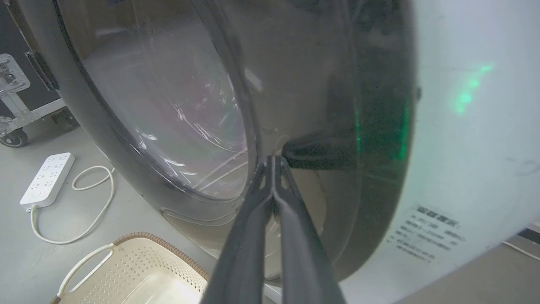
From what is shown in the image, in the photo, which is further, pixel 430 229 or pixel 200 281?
pixel 200 281

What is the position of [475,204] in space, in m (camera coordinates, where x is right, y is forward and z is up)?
(0.101, 0.095, -0.026)

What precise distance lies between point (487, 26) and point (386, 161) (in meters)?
0.064

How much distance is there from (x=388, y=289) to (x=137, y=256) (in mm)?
524

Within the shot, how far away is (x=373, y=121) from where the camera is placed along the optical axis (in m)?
0.096

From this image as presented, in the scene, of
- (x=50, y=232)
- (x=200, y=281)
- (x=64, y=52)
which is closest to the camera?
(x=64, y=52)

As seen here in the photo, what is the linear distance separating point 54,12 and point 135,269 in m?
0.525

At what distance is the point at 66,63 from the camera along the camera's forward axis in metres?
0.279

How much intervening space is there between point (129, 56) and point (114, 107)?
0.091 meters

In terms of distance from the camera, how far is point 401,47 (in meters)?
0.078

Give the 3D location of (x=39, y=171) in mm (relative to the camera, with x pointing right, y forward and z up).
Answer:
(-876, 740, -79)

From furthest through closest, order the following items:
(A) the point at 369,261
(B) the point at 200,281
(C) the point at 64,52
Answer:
(B) the point at 200,281
(C) the point at 64,52
(A) the point at 369,261

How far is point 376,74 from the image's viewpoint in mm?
86

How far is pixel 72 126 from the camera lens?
967mm

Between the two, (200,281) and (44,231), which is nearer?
(200,281)

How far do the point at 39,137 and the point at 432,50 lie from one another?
1441mm

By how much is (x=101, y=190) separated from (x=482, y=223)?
0.938 metres

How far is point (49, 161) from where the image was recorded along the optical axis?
77.5 centimetres

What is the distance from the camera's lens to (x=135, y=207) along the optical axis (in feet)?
2.179

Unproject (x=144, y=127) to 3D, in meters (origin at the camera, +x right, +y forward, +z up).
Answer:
(-0.206, 0.340, 0.038)

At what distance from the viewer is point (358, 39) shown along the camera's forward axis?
81 mm

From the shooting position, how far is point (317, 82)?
3.49 inches

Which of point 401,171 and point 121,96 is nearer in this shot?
point 401,171
